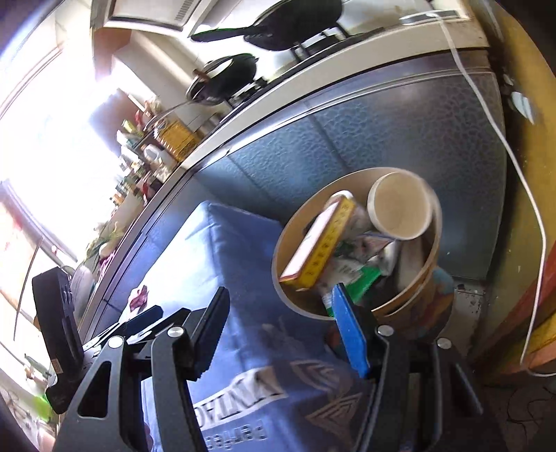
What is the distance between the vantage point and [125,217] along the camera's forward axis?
113.7 centimetres

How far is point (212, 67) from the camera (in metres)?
0.516

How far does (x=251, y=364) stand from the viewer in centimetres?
16.2

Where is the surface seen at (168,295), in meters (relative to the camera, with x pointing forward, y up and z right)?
(0.326, -0.101, -0.194)

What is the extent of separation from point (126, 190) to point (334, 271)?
1.512 m

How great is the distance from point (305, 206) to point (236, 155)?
43.4cm

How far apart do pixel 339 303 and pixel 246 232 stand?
475 millimetres

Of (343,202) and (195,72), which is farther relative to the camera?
(195,72)

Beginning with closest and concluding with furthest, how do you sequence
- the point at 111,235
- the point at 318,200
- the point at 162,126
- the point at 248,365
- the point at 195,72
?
the point at 248,365 → the point at 318,200 → the point at 195,72 → the point at 162,126 → the point at 111,235

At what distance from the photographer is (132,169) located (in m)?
1.183

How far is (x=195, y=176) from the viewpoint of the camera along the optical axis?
97.2 centimetres

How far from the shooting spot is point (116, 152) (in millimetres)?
1106

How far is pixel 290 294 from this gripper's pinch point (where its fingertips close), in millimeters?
109

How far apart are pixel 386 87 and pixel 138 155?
1364mm

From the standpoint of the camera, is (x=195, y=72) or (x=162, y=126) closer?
(x=195, y=72)

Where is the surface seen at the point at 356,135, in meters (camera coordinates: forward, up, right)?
(0.367, 0.202, 0.150)

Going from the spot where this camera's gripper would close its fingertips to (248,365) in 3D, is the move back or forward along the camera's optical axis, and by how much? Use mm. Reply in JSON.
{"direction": "forward", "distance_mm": 32}

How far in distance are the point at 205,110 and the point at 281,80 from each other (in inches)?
38.35

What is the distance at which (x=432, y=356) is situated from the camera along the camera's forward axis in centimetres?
5.7

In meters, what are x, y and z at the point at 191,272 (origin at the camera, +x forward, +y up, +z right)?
(0.314, -0.056, -0.140)

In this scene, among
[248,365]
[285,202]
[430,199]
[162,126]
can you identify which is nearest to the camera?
[248,365]

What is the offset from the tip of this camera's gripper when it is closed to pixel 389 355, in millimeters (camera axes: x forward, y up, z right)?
(-69, -6, 38)

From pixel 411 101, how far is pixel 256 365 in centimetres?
40.9

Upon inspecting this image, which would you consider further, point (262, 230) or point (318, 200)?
point (262, 230)

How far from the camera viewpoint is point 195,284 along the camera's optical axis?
11.13 inches

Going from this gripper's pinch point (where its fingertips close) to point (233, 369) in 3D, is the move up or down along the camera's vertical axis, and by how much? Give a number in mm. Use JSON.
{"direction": "down", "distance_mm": 85}

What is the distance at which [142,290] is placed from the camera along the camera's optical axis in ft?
1.357
